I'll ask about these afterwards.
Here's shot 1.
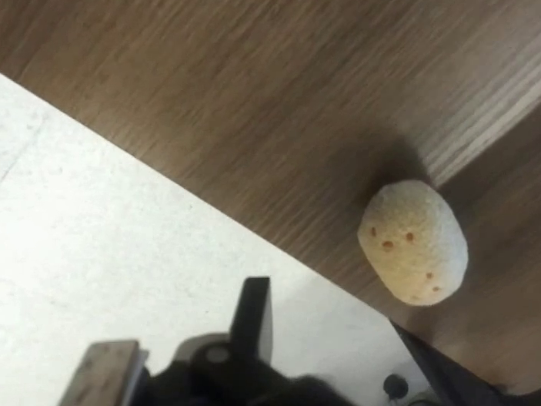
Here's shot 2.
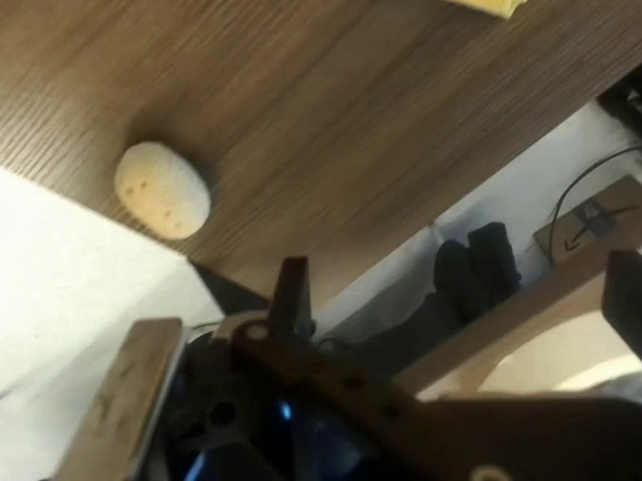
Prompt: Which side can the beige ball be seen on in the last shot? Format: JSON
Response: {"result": "left"}

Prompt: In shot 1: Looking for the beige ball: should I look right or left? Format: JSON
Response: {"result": "right"}

